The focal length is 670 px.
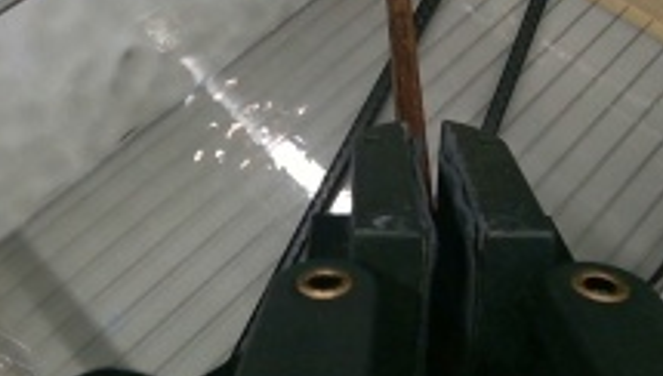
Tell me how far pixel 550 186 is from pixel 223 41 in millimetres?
121

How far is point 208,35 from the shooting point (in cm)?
22.5

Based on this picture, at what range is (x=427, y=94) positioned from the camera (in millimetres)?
230

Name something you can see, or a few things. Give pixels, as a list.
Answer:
- brown wooden chopstick [402,7]

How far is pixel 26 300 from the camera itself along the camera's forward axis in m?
0.210

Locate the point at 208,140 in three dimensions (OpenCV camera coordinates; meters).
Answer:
(-0.041, -0.017, 0.229)

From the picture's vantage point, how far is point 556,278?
6.9cm

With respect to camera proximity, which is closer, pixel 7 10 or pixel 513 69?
pixel 7 10

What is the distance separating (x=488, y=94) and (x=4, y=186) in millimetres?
158

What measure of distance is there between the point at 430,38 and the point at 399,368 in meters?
0.184

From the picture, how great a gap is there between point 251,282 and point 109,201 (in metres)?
0.056

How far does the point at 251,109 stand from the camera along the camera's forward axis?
23.3 cm

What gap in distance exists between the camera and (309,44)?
0.795 feet

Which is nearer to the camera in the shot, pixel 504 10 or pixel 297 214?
pixel 297 214

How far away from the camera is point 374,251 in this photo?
0.073m

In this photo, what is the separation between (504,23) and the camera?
241 mm

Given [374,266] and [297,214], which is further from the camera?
[297,214]

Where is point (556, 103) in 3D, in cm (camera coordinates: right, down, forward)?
(7.7, -2.9, 22.5)
